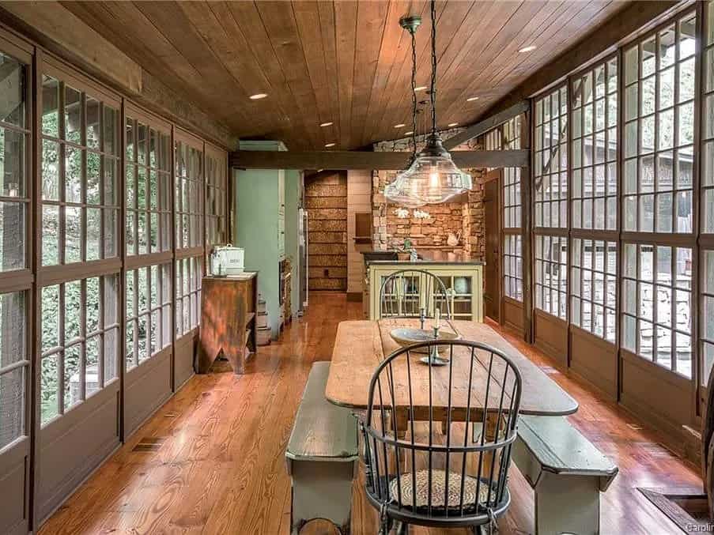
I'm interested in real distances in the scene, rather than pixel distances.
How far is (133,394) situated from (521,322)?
4.79 m

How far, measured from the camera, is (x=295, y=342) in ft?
21.9

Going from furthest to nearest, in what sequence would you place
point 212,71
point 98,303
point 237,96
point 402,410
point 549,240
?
point 549,240
point 237,96
point 212,71
point 98,303
point 402,410

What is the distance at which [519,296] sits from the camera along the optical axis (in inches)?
280

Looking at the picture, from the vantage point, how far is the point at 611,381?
14.5ft

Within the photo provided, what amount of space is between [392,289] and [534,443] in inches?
145

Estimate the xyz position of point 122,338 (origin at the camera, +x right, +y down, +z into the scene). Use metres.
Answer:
(-1.47, 0.44, 3.50)

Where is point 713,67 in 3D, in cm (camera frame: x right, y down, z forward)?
(209, -117, 323)

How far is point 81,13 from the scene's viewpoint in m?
2.65

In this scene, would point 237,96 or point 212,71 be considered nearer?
point 212,71

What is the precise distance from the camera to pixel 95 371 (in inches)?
126

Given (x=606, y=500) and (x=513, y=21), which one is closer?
(x=606, y=500)

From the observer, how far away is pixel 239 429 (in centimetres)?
373

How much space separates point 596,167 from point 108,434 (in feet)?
14.1

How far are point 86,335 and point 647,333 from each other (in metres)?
3.71

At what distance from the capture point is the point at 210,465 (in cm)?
314

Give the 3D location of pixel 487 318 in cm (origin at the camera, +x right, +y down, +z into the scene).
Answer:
(196, 77, 830)

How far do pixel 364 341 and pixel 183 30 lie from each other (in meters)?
1.98

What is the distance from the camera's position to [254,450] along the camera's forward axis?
11.0 ft

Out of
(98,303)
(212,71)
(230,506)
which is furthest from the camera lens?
(212,71)

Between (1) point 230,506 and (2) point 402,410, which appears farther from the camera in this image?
(1) point 230,506

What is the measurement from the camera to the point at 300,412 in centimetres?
269

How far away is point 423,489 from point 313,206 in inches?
414
